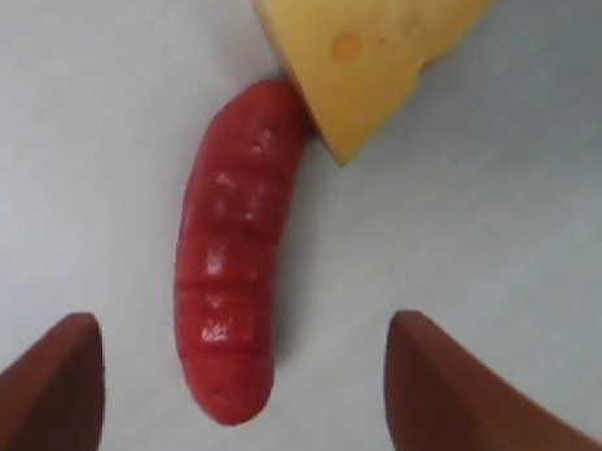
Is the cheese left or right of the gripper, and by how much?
3.1 cm right
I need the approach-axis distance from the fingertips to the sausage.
~4.4 cm
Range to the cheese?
~14.7 cm
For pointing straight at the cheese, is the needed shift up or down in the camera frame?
up
